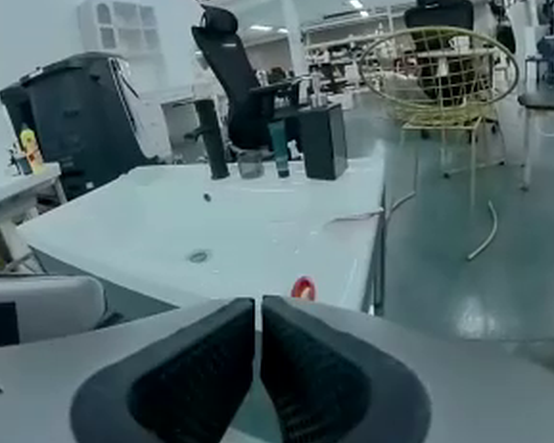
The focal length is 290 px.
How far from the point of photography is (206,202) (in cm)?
53.3

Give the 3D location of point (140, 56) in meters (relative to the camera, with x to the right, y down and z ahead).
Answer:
(-1.620, -1.881, 2.801)

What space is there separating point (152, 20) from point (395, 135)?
3190mm

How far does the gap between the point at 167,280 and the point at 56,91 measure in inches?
67.92

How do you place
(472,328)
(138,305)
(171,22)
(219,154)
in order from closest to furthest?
(138,305) → (219,154) → (472,328) → (171,22)

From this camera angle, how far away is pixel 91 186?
159.2cm

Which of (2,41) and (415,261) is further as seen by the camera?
(2,41)

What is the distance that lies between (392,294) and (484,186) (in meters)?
0.884

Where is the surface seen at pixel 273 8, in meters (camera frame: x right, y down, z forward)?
(-0.042, -4.273, 4.811)

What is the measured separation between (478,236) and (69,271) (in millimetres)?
1243

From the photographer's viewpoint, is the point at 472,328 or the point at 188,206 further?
the point at 472,328

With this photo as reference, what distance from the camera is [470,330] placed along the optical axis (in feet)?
2.286

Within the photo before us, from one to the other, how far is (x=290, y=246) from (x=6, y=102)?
89.18 inches

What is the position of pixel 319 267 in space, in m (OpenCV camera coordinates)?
(0.044, 0.049, 0.309)

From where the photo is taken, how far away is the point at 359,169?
523 mm

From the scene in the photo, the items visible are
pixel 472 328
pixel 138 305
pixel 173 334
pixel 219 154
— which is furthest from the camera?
pixel 472 328

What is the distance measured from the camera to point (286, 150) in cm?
55.1

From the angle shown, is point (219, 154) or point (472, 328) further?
point (472, 328)

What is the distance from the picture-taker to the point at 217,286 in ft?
0.993

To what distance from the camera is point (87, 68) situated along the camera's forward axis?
133.4 cm

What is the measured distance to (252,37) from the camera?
5233 millimetres

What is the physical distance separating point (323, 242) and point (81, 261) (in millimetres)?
364

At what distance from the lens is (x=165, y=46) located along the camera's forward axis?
10.230 feet
